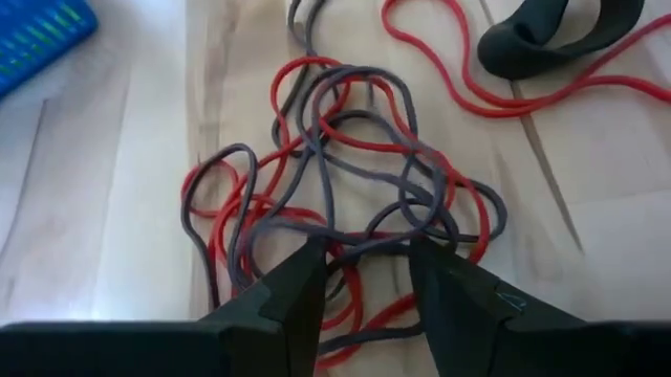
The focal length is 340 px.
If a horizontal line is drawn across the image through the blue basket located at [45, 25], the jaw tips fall below it.
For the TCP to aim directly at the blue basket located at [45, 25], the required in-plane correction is 17 centimeters to the left and 8 centimeters up.
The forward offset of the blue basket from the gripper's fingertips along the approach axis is 10 centimeters.
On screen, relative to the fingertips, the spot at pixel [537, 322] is lower.
